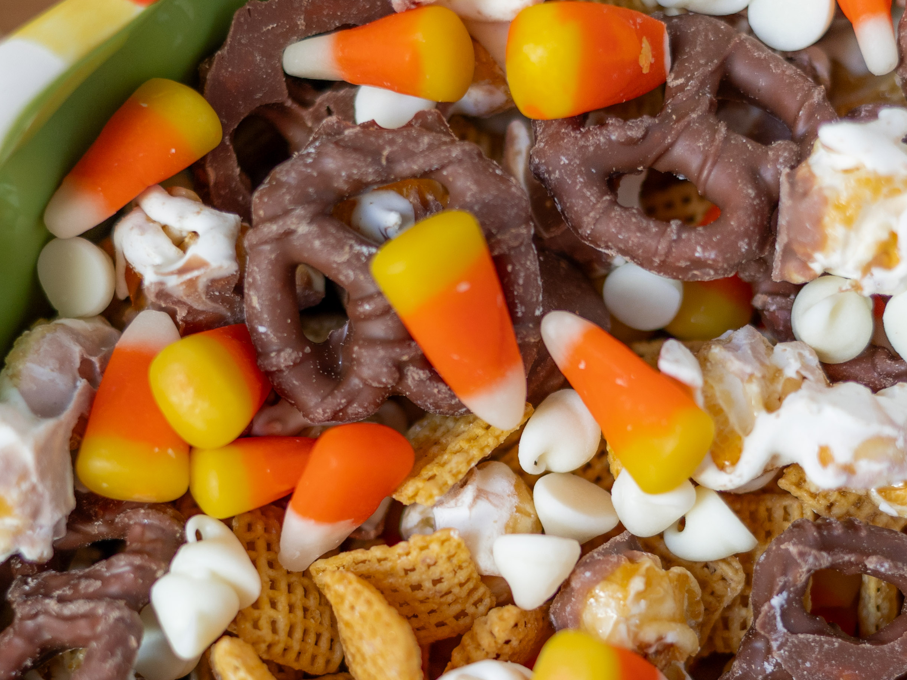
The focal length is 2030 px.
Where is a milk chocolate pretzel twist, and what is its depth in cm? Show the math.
Pixel: (686, 155)
Opposite edges: (579, 235), (804, 72)
Size in the image = sqrt((804 - 579)^2 + (235 - 72)^2) = 278 px
True size ≈ 3.0 cm
Distance from the camera = focal length * true size / size in the image = 2030 * 3.0 / 278 = 21.9 cm
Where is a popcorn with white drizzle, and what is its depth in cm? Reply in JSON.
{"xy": [816, 425], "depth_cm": 21.5}
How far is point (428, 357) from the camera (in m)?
0.210
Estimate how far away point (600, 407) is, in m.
0.215
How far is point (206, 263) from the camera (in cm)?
21.6
